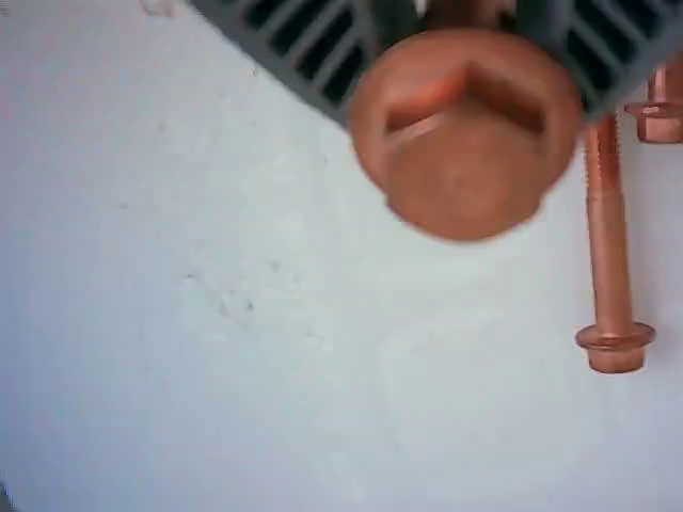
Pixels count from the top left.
Please tell me the depth of the surface at 2,372 as seen from the camera.
(1) 10.7cm (2) 5.0cm (3) 22.5cm (4) 2.4cm
(3)
